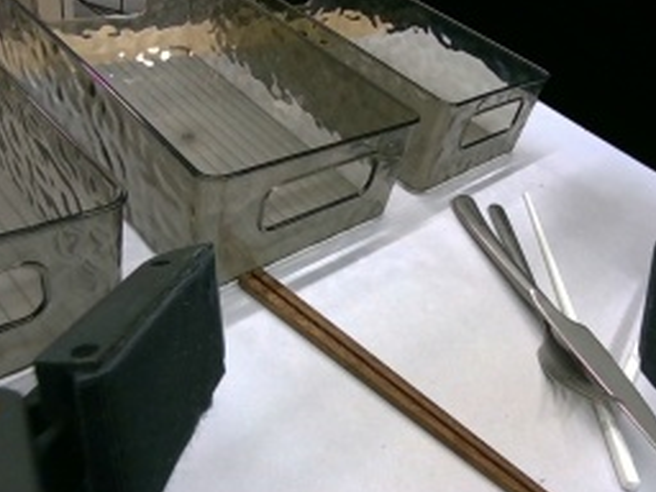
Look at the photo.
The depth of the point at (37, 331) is 0.235m.
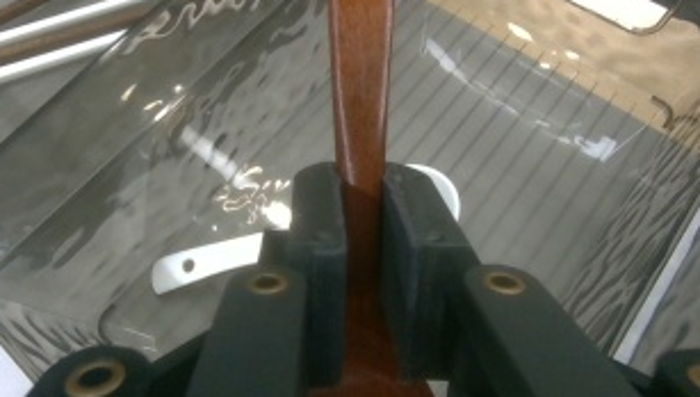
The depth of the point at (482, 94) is 0.254m.
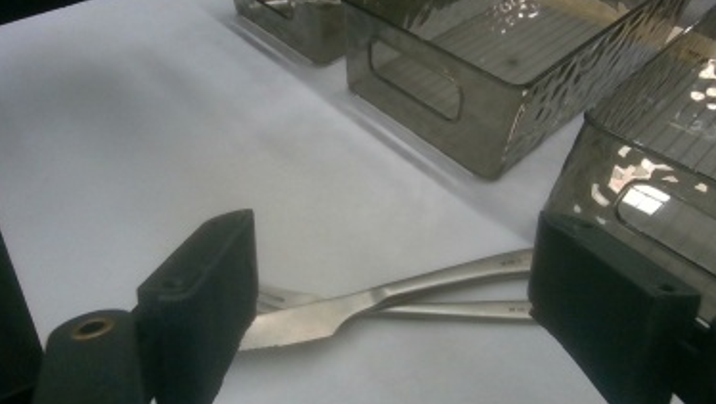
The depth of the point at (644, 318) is 0.067m.
